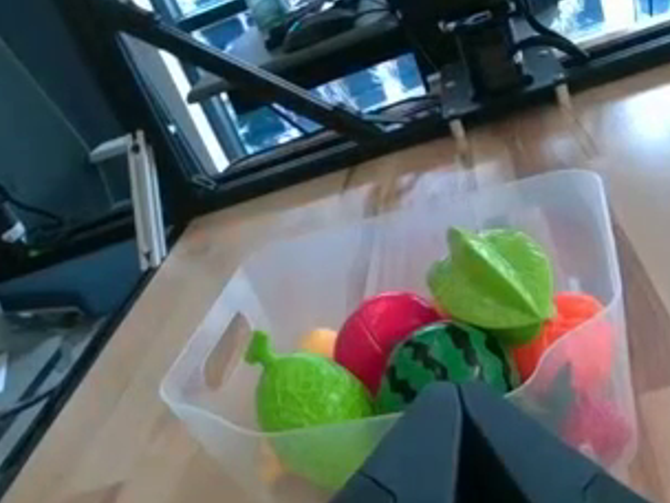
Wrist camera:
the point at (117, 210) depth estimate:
87.1cm
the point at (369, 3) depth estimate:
114.7cm
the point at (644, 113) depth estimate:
59.4cm
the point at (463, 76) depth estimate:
78.9cm
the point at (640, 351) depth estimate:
33.4cm
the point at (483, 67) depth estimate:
70.9cm
